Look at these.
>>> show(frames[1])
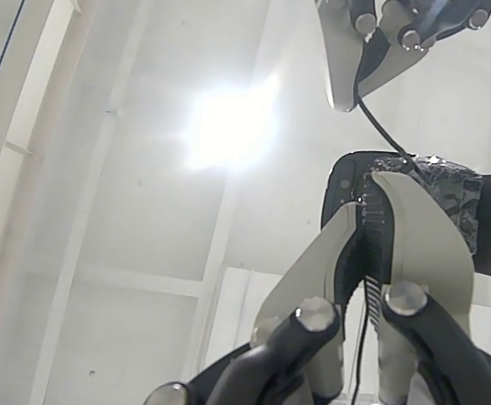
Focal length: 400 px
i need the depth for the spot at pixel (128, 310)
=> Roughly 599cm
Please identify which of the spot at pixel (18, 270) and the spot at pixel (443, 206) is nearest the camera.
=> The spot at pixel (443, 206)
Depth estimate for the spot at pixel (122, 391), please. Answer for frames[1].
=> Roughly 624cm
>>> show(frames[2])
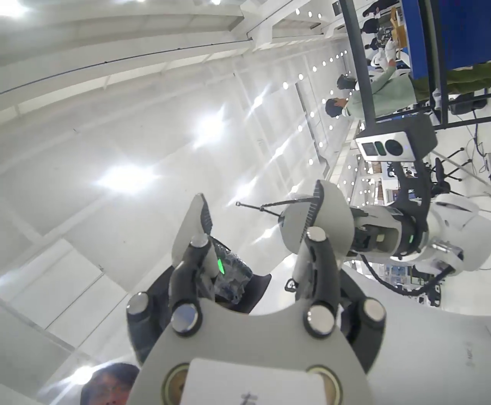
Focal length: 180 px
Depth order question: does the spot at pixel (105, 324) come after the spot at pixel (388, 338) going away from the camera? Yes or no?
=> Yes
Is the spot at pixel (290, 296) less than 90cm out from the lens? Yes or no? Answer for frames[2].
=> Yes
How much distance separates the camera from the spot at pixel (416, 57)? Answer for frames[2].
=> Roughly 117cm
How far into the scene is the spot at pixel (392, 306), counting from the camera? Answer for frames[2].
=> Roughly 34cm
